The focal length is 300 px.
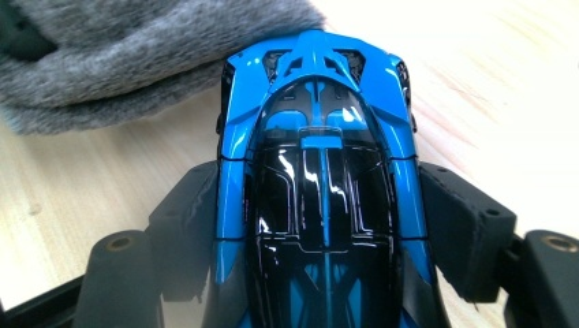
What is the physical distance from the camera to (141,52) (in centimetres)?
11.9

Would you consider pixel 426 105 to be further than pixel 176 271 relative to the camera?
Yes

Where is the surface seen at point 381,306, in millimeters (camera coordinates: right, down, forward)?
(23, 35, 72)

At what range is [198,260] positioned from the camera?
0.231 ft

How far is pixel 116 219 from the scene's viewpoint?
153 mm

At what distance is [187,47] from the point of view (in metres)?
0.121

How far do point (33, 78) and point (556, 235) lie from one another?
0.175 metres

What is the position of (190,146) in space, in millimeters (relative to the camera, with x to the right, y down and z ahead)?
(-58, -10, 174)

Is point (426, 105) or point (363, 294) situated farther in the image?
point (426, 105)

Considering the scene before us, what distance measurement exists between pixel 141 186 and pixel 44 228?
0.162 feet

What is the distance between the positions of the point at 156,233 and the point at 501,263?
7.5 cm

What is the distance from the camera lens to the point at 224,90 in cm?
9.1

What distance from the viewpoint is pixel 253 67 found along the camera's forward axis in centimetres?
9.2

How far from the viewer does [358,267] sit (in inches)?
2.87

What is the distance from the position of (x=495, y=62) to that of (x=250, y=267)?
0.243m

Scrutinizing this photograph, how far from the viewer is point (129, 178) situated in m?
0.164

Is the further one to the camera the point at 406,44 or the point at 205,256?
the point at 406,44

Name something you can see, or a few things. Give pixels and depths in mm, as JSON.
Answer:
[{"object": "blue toy car", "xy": [320, 157], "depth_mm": 78}]
